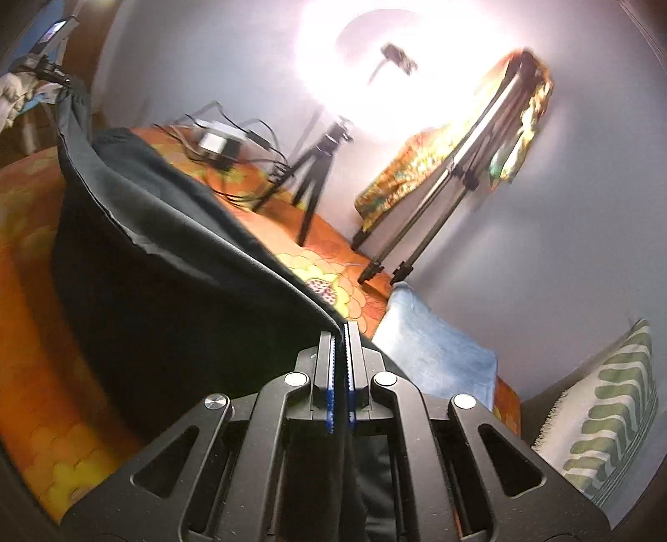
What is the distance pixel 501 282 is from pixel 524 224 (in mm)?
123

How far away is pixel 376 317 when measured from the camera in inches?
15.72

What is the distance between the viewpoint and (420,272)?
49.4 cm

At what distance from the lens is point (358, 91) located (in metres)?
0.385

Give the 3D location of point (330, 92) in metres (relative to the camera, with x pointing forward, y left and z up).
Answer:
(0.406, 0.008, 0.326)

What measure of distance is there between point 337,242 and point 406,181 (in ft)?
0.587

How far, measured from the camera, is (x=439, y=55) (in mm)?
307

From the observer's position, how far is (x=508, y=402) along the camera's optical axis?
1.439ft

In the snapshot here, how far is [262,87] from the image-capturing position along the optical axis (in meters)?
0.469

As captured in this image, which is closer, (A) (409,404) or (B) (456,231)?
(A) (409,404)

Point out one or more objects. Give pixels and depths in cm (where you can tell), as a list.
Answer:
- larger tripod (470, 182): 37.2 cm
- blue towel (434, 350): 35.6 cm
- pants (167, 271)
- striped pillow (605, 417)
- small black tripod (317, 167): 38.7 cm

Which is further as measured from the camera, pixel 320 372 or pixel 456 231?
pixel 456 231

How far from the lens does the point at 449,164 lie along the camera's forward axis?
34.0 centimetres

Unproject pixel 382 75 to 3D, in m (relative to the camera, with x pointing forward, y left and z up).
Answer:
(0.356, -0.083, 0.333)

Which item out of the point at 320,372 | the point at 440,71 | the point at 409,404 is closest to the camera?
the point at 409,404

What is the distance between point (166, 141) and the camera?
0.437 metres

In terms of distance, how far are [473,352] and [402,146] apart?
38.0 centimetres

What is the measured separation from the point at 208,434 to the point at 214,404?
1.3cm
